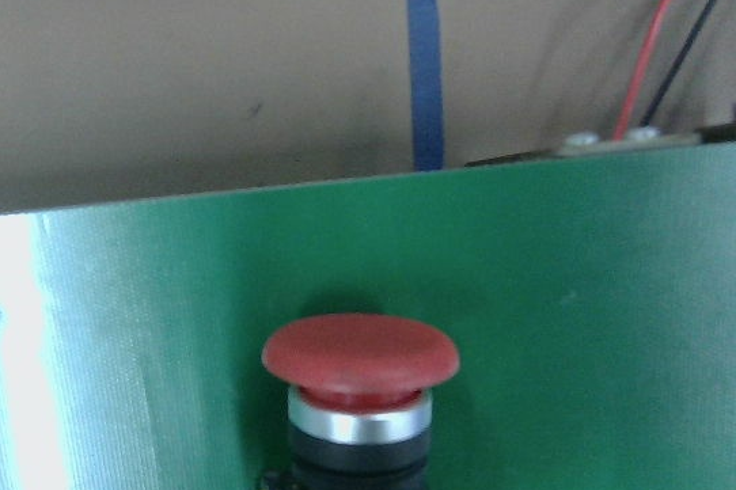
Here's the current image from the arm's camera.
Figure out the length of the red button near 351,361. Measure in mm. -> About 40 millimeters.
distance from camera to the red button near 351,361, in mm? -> About 125 millimeters.
